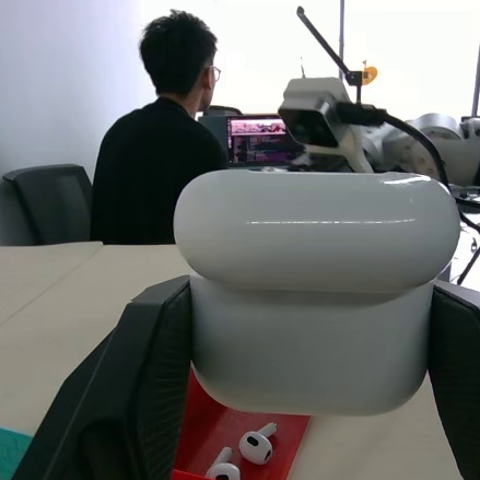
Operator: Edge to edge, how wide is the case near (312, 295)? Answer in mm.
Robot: 50 millimetres
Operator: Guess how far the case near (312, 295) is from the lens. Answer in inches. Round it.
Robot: 3 inches
